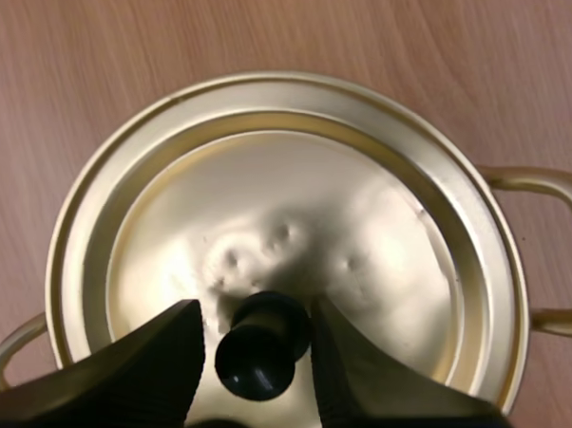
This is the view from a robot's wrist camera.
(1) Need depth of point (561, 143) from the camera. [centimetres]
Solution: 17.3
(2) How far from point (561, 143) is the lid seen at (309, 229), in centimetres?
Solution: 13.8
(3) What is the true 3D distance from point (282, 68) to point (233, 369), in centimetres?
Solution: 14.9
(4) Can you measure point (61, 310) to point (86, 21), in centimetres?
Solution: 16.0
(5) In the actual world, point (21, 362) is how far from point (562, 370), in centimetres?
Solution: 32.5
